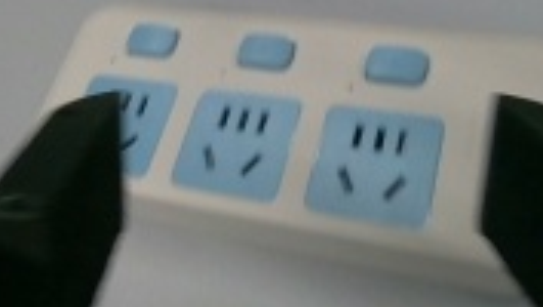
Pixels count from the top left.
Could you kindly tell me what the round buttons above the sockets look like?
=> The buttons above the sockets are not round; they are roughly rectangular with rounded corners.
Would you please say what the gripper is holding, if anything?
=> Nothing; the gripper is open.
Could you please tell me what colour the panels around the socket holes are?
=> The panels around the socket holes are light blue.
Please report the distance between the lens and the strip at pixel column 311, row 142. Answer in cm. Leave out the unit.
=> 19.5
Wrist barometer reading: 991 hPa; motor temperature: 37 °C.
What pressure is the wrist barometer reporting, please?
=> 991 hPa
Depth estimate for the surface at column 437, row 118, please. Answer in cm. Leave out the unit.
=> 18.9
